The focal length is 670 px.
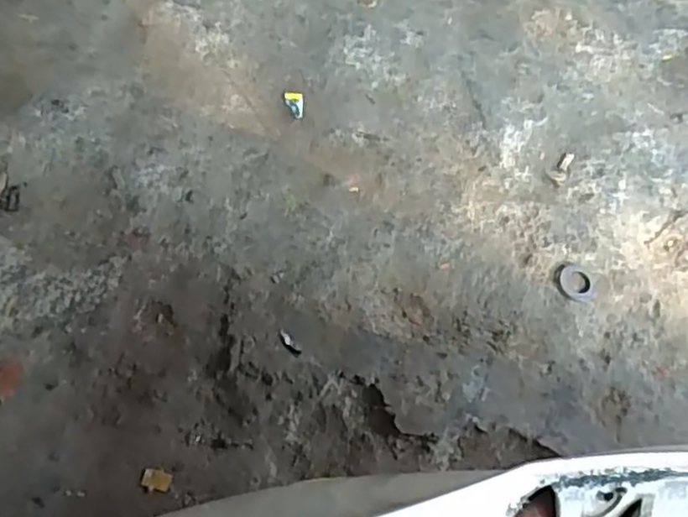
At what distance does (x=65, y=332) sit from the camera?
27.53 inches

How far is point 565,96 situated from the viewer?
934 millimetres

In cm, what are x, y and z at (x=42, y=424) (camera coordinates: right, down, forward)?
(-29.4, 16.2, 65.5)

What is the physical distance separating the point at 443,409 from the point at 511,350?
105 mm

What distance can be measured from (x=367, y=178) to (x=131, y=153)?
0.967 ft

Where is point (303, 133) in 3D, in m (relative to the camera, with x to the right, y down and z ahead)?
(-0.053, -0.162, 0.874)

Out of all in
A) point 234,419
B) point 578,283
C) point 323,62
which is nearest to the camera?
point 234,419

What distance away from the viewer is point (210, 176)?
823 mm

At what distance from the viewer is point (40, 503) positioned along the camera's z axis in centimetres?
61.9

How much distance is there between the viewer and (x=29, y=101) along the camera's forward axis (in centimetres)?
85.0

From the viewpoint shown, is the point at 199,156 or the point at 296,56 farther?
the point at 296,56

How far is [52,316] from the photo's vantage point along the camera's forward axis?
704mm

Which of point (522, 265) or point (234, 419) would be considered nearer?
point (234, 419)

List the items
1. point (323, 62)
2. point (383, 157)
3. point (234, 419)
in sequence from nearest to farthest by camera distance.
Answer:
point (234, 419) → point (383, 157) → point (323, 62)

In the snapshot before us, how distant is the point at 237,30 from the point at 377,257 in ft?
1.400

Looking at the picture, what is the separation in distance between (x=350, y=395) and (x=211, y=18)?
0.598 m

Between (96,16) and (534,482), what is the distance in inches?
38.60

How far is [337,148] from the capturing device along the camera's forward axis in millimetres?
861

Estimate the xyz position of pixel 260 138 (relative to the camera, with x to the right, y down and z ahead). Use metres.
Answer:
(-0.108, -0.155, 0.869)

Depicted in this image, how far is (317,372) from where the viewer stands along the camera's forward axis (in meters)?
0.681

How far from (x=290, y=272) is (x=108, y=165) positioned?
0.899 ft

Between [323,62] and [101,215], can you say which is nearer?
[101,215]

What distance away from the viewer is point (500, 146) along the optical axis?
87.3 centimetres
